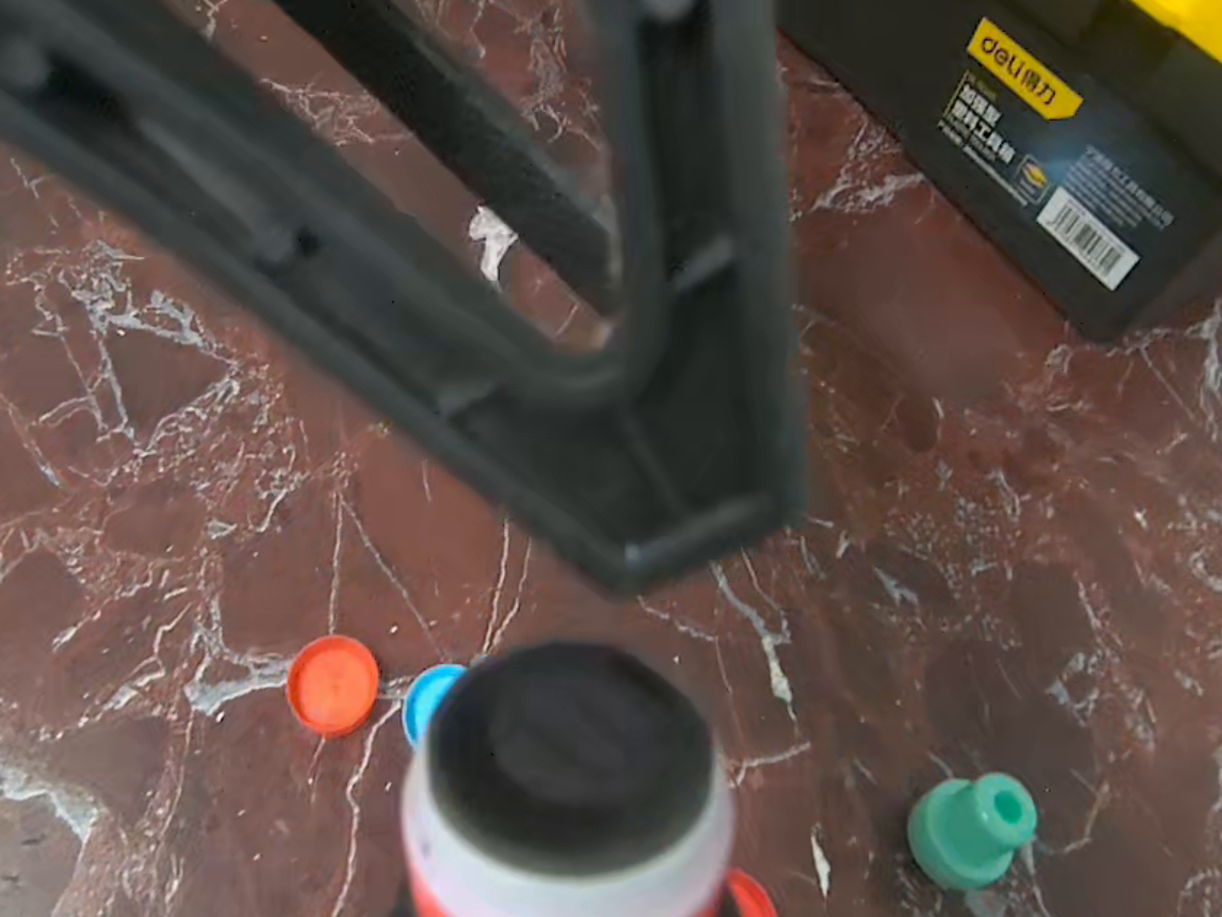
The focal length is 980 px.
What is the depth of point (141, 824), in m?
0.270
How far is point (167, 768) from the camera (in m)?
0.279
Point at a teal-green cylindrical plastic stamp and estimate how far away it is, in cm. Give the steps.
Pixel: (971, 820)
Opposite edges: (924, 869), (1021, 785)
Size in the image = √((1021 - 924)² + (869 - 785)²) = 128 px
True size ≈ 3.7 cm
Distance from the camera = focal length · true size / size in the image = 980 · 3.7 / 128 = 28.3 cm
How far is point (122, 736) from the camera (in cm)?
28.2
